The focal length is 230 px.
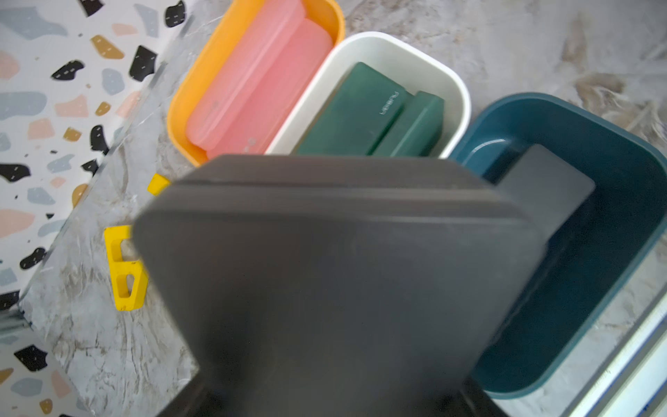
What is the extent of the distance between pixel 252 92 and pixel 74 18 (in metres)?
0.281

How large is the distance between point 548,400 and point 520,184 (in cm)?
21.4

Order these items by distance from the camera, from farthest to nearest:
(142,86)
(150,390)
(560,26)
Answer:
(142,86) > (150,390) > (560,26)

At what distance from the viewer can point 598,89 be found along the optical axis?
258 millimetres

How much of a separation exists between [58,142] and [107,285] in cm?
23.2

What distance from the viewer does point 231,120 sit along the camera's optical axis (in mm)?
301

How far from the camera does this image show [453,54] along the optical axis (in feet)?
0.974

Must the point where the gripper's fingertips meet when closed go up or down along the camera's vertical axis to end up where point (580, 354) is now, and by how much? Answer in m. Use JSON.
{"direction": "down", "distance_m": 0.082}

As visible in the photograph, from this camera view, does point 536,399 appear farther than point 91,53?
No

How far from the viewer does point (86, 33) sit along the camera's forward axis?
1.129 ft

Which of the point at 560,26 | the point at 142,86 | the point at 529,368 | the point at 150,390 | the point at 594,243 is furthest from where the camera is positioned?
the point at 142,86

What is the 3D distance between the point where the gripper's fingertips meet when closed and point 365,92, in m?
0.246

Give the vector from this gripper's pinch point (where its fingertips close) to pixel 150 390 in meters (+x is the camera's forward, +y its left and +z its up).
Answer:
(0.258, 0.271, -0.194)

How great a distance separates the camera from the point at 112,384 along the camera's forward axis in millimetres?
370

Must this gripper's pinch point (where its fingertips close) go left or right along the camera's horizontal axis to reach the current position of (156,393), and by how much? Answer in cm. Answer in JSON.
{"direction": "left", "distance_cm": 26.1}

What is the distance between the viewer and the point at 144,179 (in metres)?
0.392

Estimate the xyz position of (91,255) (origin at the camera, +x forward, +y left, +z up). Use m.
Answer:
(0.404, 0.411, -0.062)

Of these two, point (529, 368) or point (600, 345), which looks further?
point (600, 345)

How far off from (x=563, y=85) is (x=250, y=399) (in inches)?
15.65

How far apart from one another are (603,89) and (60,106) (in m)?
0.724

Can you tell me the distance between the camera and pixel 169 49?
1.405 ft

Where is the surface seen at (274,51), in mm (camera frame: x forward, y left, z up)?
(290, 68, 191)

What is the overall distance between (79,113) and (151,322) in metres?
0.340

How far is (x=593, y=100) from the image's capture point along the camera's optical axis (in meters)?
0.258

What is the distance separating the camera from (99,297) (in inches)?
15.42

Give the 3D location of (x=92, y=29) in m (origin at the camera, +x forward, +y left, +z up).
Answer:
(0.347, 0.350, 0.261)

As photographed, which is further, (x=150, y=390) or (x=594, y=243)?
(x=150, y=390)
